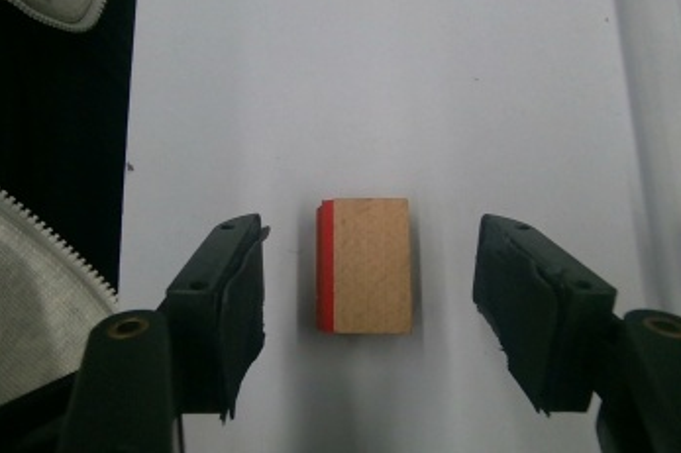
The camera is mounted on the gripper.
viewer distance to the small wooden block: 0.111 m
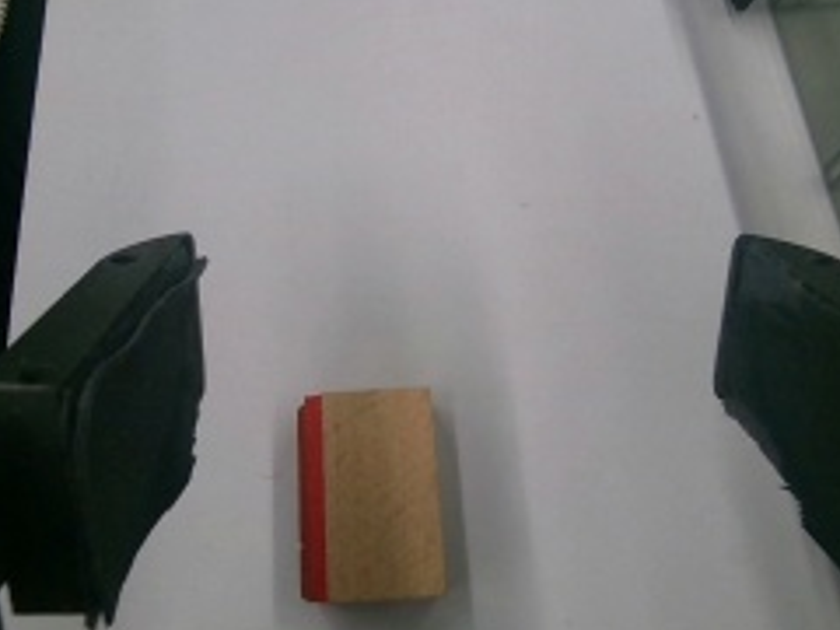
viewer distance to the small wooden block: 0.132 m
